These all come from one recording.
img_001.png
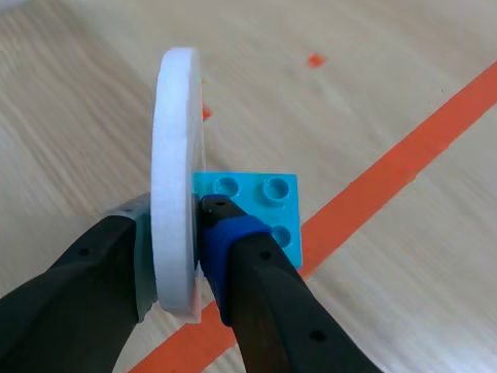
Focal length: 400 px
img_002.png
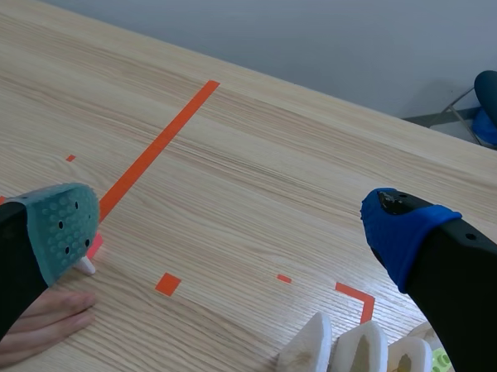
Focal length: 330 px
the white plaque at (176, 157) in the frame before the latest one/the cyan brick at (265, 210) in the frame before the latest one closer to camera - The white plaque.
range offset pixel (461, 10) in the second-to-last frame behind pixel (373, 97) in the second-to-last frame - 0.049 m.
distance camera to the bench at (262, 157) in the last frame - 0.442 m.
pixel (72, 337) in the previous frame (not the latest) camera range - 0.075 m.
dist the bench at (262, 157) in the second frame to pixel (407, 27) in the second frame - 0.997 m.
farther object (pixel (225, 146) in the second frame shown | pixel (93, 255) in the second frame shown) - Pixel (225, 146) in the second frame shown.
